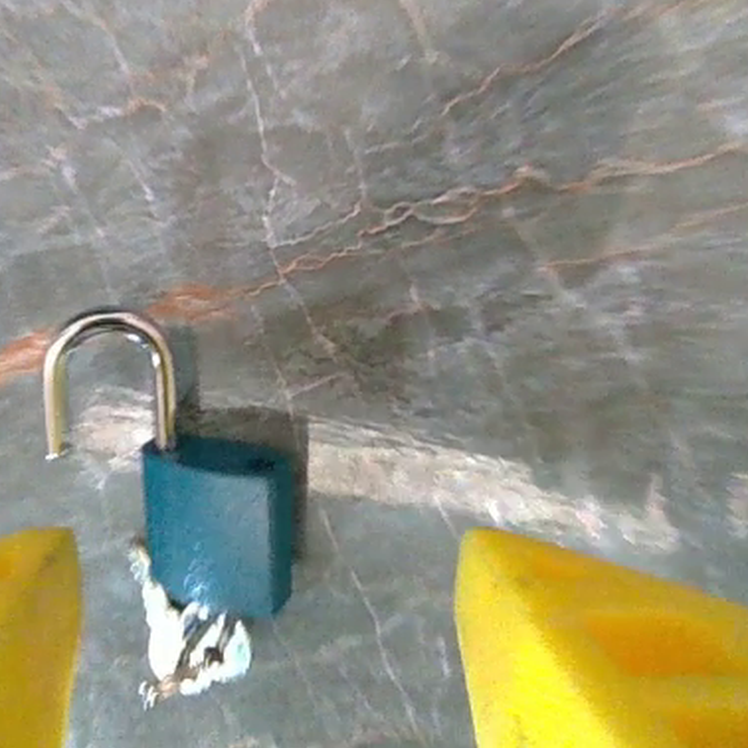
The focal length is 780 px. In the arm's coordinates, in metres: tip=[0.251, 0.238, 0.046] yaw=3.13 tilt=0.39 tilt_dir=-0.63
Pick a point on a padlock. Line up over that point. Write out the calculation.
Padlock: at (216, 493)
Where the gripper would land: (334, 452)
Gap right in the picture ≈ -0.015 m
Gap up in the picture ≈ -0.004 m
Picture right, in the arm's axes = (cos(yaw), sin(yaw)) = (cos(3.13), sin(3.13)) = (-1.000, 0.012)
Picture up, in the arm's axes = (-sin(yaw), cos(yaw)) = (-0.012, -1.000)
Move = gap right × picture right + gap up × picture up = -0.015 × (-1.000, 0.012) + (-0.004) × (-0.012, -1.000) = (0.015, 0.004) m
New position = tip + move = (0.251, 0.238) + (0.015, 0.004) = (0.266, 0.242) m
Distance to move = √(0.015² + 0.004²) = 0.016 m
Lined up already (within 0.02 m)? 0.016 < 0.02, so yes
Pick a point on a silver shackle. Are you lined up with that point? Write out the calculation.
Silver shackle: at (93, 321)
Where the gripper would land: (334, 452)
Gap right in the picture ≈ -0.040 m
Gap up in the picture ≈ 0.019 m
Picture right, in the arm's axes = (cos(yaw), sin(yaw)) = (cos(3.13), sin(3.13)) = (-1.000, 0.012)
Picture up, in the arm's axes = (-sin(yaw), cos(yaw)) = (-0.012, -1.000)
Move = gap right × picture right + gap up × picture up = -0.040 × (-1.000, 0.012) + 0.019 × (-0.012, -1.000) = (0.040, -0.019) m
New position = tip + move = (0.251, 0.238) + (0.040, -0.019) = (0.291, 0.219) m
Distance to move = √(0.040² + (-0.019)²) = 0.044 m
Lined up (within 0.02 m)? 0.044 ≥ 0.02, so no
